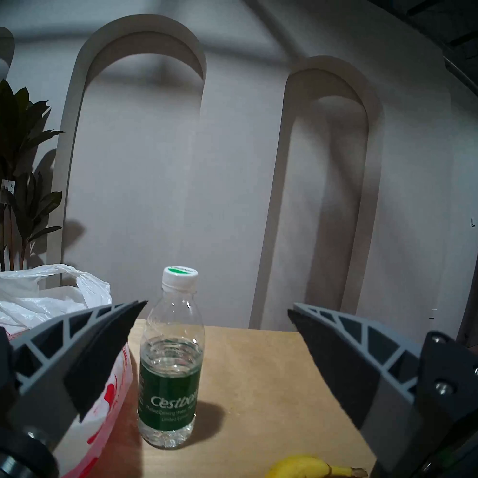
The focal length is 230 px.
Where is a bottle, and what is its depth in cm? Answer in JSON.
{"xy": [172, 339], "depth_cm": 19.9}
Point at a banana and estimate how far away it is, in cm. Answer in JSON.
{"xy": [298, 465], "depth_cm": 17.5}
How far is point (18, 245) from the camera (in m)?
1.219
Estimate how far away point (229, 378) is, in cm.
34.1
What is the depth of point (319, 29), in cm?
136.5
